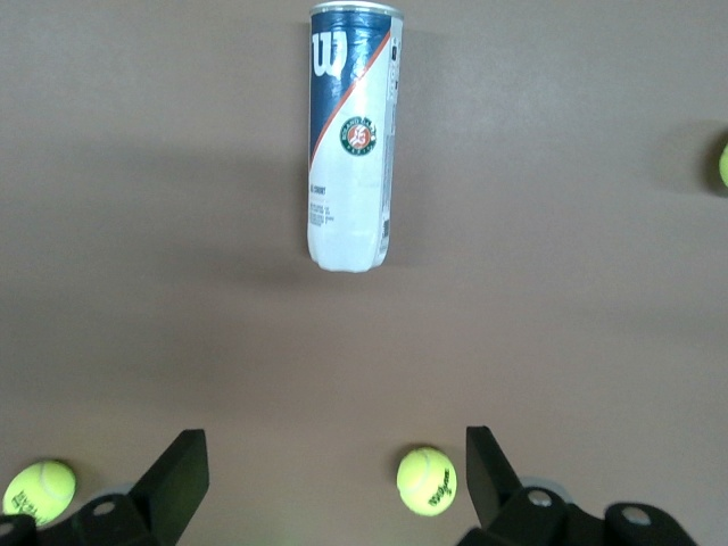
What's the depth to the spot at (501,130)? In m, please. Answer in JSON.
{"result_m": 0.410}
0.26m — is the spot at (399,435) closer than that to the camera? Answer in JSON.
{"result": false}
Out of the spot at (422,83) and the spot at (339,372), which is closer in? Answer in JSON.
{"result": "spot at (422,83)"}
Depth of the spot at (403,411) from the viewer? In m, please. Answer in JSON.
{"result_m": 0.510}
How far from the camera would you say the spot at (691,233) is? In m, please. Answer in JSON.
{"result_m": 0.434}
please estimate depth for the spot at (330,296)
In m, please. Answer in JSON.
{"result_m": 0.469}
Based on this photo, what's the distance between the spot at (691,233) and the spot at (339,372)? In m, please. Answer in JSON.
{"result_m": 0.389}
